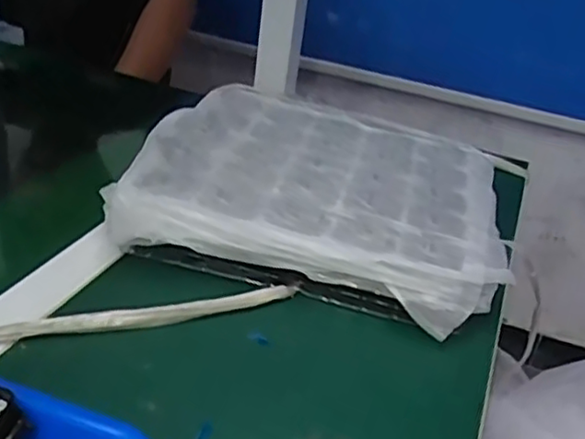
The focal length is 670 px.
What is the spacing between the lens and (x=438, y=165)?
1.946 ft

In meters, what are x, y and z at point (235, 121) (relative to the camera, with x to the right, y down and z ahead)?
(-0.053, -0.092, 0.629)

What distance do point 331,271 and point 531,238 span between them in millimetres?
756

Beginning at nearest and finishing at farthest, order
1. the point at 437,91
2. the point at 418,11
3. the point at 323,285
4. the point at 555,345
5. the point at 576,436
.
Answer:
1. the point at 323,285
2. the point at 576,436
3. the point at 418,11
4. the point at 437,91
5. the point at 555,345

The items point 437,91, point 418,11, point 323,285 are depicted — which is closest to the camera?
point 323,285

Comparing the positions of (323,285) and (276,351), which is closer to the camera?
(276,351)

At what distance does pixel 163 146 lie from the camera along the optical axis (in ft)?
1.839

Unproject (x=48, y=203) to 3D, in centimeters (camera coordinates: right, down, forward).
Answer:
(-38.4, -2.5, 107.4)

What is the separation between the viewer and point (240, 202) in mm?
510

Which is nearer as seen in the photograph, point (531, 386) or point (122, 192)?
point (122, 192)

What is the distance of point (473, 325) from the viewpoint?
0.480m

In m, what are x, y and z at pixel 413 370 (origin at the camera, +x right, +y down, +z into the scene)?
(0.083, 0.103, 0.452)

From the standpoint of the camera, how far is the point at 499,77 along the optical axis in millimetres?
918

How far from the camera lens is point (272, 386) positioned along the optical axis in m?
0.418

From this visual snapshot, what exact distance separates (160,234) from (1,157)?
1.904ft

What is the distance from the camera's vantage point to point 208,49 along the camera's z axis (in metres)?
1.148

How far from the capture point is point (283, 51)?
778 millimetres

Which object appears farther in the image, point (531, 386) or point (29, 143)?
point (29, 143)

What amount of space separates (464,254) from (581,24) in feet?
1.328

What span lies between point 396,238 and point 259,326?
12.0 cm

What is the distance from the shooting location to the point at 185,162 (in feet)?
1.795

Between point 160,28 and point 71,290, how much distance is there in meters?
0.754

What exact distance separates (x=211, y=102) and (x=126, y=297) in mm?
219
